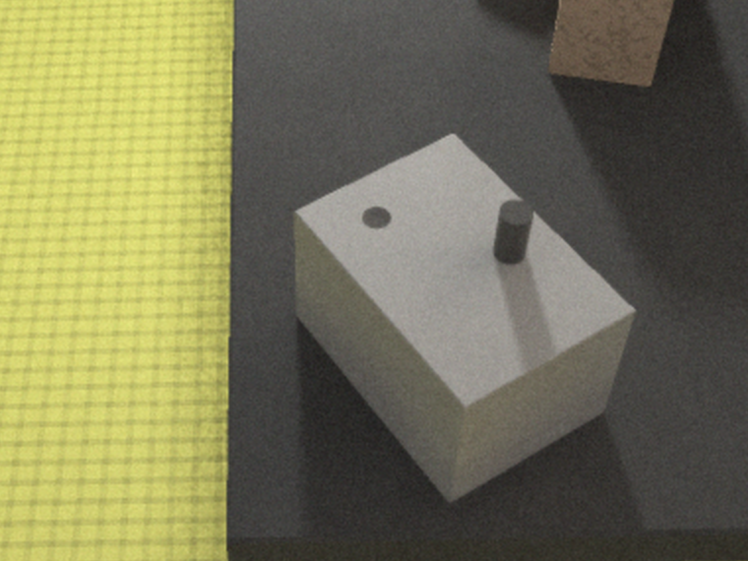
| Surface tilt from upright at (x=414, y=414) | 0° |
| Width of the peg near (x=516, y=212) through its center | 1.4 cm |
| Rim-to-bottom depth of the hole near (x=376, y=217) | 0.5 cm |
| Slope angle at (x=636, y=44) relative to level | 90° |
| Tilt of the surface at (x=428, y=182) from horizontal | 0° |
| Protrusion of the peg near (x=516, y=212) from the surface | 2.6 cm |
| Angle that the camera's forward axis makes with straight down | 39° |
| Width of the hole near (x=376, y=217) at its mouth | 1.3 cm |
